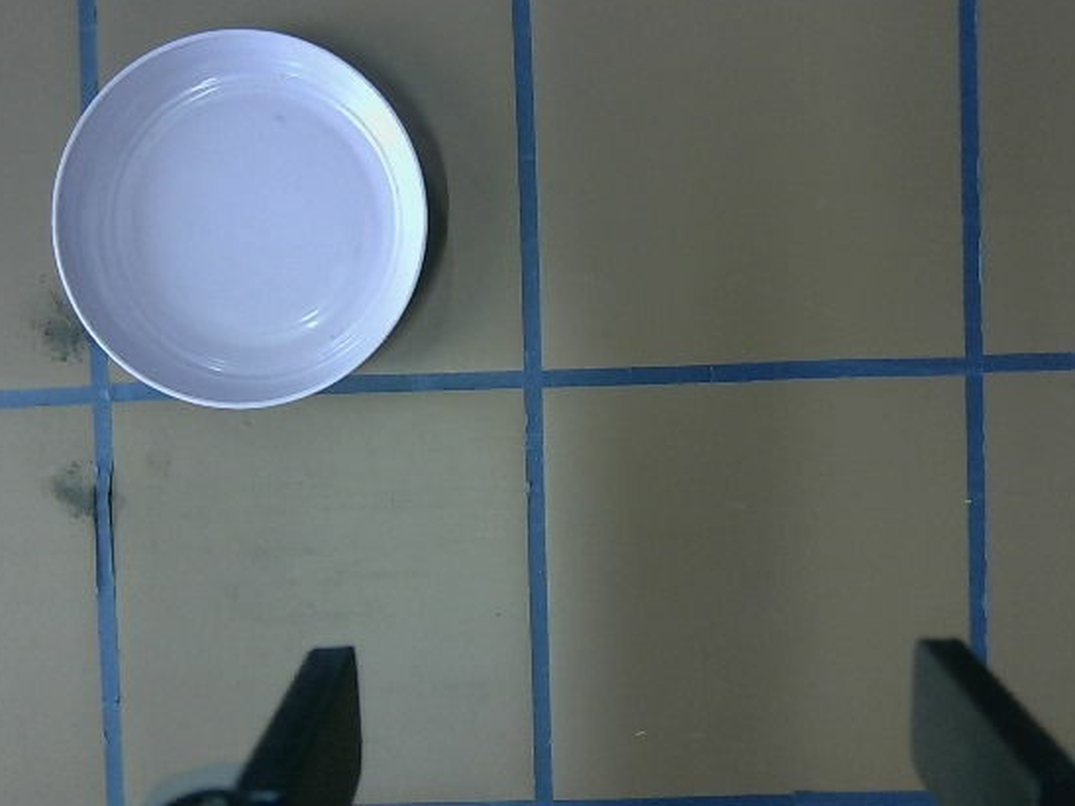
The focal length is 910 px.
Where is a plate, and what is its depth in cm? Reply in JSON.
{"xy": [242, 199], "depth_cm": 49.7}
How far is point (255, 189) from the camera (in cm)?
49.7
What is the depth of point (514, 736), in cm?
50.0
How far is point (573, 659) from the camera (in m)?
0.499
